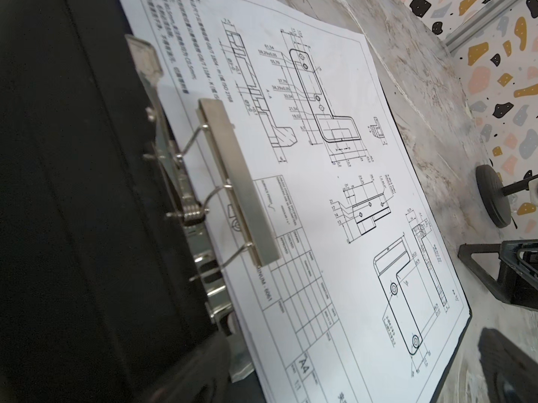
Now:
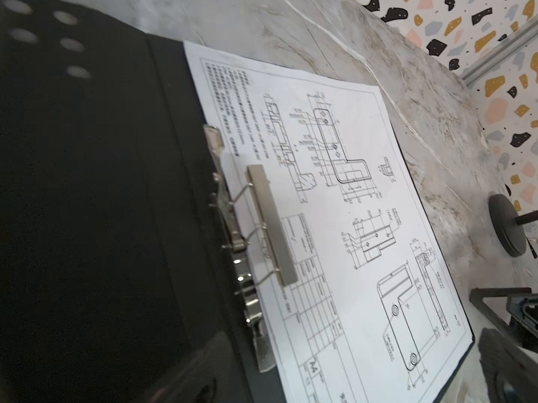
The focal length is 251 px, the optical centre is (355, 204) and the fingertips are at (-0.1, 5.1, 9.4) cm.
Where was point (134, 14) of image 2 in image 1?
out of view
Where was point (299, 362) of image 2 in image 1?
[285, 362]
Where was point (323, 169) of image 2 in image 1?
[305, 123]
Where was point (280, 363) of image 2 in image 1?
[259, 367]
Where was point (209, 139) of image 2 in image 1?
[137, 57]
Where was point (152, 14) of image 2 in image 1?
out of view
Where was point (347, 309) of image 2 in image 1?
[341, 291]
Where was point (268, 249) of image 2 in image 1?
[237, 219]
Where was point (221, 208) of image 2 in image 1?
[162, 161]
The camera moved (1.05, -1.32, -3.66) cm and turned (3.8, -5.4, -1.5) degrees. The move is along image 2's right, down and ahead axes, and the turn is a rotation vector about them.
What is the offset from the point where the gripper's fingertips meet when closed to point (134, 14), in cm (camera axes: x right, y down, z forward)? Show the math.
In image 1: out of view, so can't triangulate
Depth by eye ~ 15.6 cm
Right of the camera ~ -13.7 cm
Down from the camera ~ -11.1 cm
Offset = (right, down, depth) - fingertips = (-13.7, -11.1, 15.6) - (-0.1, 5.1, 9.4) = (-13.6, -16.2, 6.2) cm
Would the fingertips close on that exact spot? no
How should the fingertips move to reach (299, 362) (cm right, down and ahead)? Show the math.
In image 1: (285, 362)
Lens distortion: small, but non-square pixels can throw off triangulation
Depth by eye ~ 15.1 cm
Right of the camera ~ -3.4 cm
Down from the camera ~ 8.9 cm
Offset = (right, down, depth) - fingertips = (-3.4, 8.9, 15.1) - (-0.1, 5.1, 9.4) = (-3.3, 3.8, 5.7) cm
Would the fingertips close on that exact spot? no
